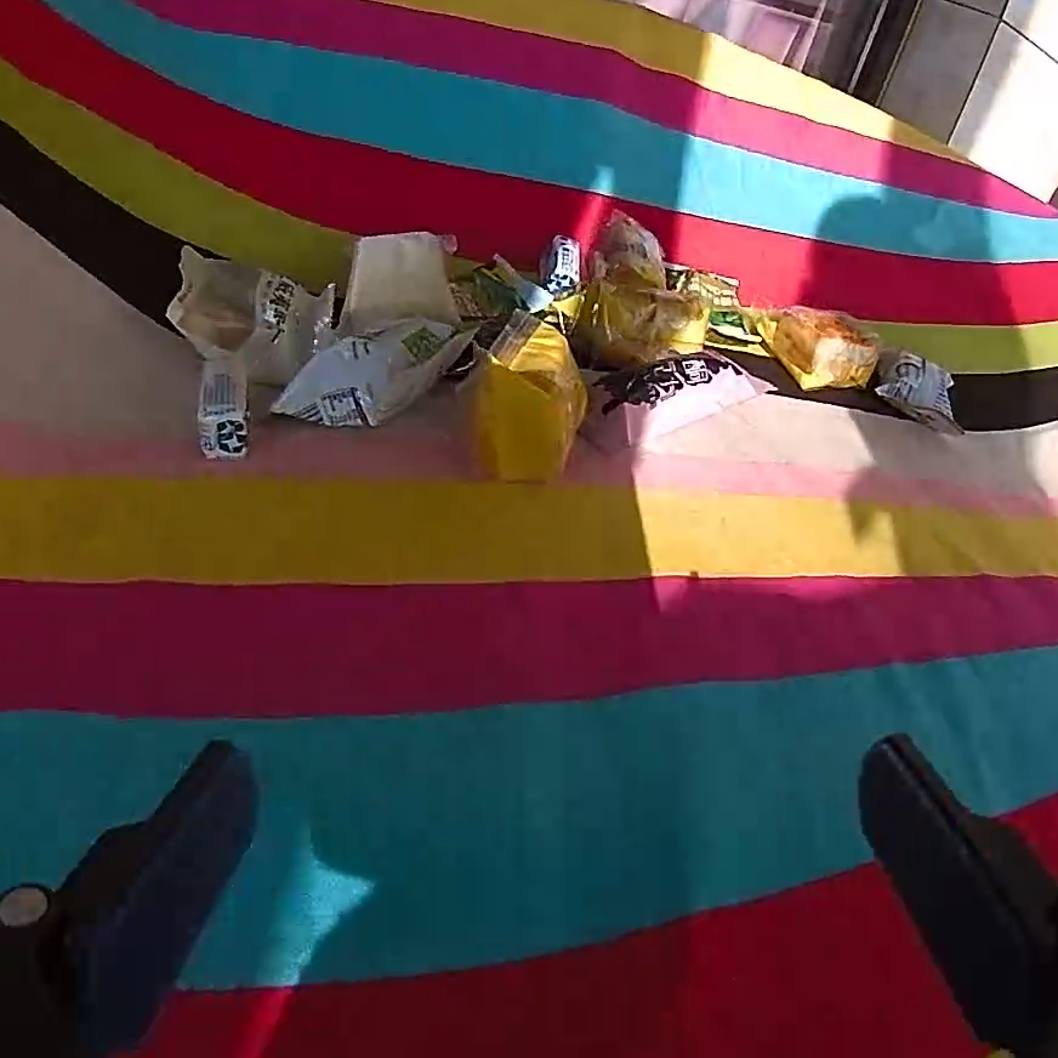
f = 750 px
Question: What's the actual width across the yellow packet seen at 525,396? In mm, please.
Answer: 39

Question: When you look at this picture and think about how far things are from the camera, which would you say is nearer, the striped cloth or the yellow packet seen at 525,396?
Answer: striped cloth

